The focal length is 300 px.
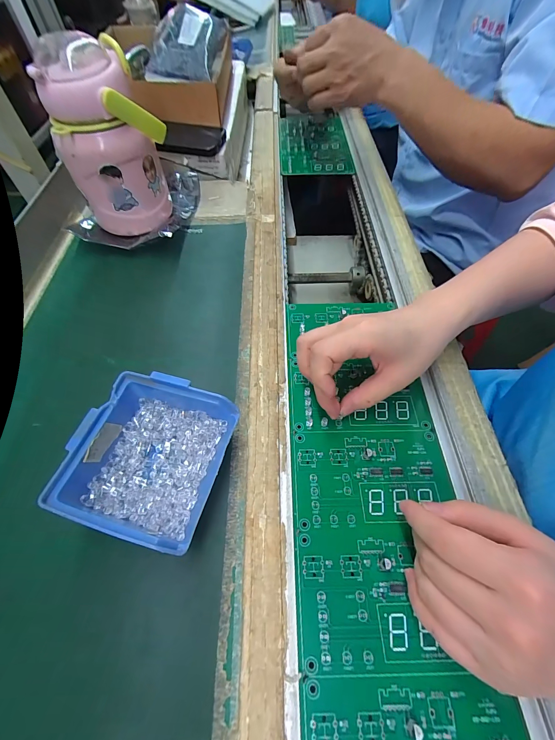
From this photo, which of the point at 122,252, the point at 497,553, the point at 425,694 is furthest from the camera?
the point at 122,252

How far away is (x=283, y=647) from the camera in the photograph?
0.598 feet

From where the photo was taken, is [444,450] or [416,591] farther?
[444,450]

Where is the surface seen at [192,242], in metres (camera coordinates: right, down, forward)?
(-0.111, -0.166, 0.392)

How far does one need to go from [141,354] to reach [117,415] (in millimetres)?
76

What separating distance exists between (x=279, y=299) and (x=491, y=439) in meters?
0.24

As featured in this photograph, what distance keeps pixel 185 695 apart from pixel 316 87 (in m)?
0.64

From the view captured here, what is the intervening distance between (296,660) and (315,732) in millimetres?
32

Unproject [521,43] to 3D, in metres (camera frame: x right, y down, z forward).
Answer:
(0.299, -0.401, 0.370)

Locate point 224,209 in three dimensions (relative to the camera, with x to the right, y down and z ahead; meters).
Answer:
(-0.076, -0.229, 0.431)

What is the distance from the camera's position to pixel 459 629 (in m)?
0.16

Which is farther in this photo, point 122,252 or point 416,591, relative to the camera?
point 122,252

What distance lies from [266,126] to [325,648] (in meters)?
0.75

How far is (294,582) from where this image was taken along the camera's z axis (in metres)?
0.20

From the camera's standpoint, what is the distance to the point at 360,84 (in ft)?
1.31

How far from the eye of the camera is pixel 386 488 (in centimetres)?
24.0

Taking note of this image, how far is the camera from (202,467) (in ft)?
0.74

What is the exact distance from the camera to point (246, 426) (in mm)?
255

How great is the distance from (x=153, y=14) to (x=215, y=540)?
1.22 meters

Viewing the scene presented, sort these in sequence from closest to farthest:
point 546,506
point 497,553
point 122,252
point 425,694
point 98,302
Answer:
1. point 497,553
2. point 425,694
3. point 546,506
4. point 98,302
5. point 122,252

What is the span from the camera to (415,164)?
60.9 centimetres

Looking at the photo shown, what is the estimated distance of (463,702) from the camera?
0.18m

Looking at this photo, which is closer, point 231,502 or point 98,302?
point 231,502
